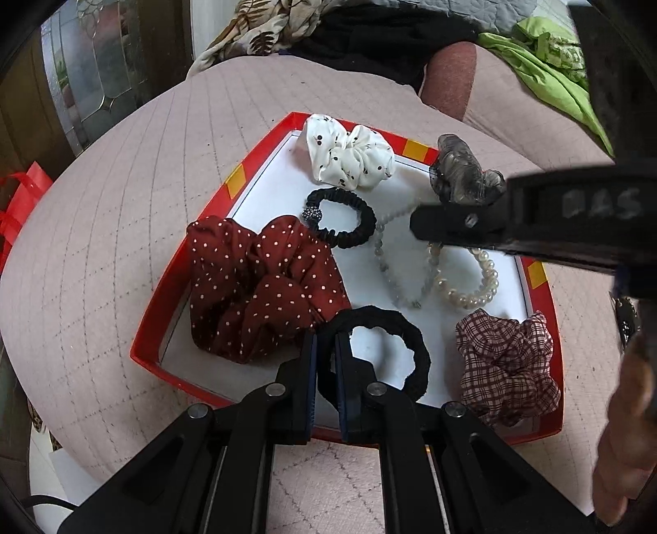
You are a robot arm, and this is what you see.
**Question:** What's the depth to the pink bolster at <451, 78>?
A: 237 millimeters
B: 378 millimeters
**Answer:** B

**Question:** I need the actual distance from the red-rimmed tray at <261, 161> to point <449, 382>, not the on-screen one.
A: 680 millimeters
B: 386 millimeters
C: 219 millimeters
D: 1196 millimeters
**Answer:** C

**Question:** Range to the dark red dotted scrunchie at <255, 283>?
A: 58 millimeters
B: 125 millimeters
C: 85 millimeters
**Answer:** B

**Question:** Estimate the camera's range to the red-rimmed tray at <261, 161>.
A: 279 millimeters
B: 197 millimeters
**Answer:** B

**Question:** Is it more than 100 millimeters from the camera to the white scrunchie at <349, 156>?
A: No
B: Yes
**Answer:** B

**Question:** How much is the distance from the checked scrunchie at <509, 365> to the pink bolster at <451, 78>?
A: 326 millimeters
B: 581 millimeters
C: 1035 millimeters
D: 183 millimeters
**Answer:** B

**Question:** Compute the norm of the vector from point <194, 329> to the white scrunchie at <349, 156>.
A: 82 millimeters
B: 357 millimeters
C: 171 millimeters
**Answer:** C

